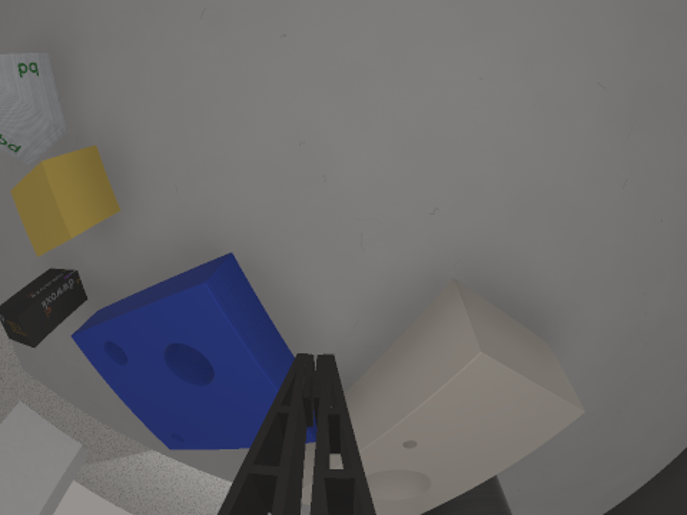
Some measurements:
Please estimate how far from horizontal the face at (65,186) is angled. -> About 90°
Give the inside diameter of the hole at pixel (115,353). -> About 0.8 inches
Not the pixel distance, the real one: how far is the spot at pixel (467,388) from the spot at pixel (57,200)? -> About 8.7 inches
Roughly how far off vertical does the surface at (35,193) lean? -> About 90°
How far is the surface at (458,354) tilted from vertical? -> About 0°
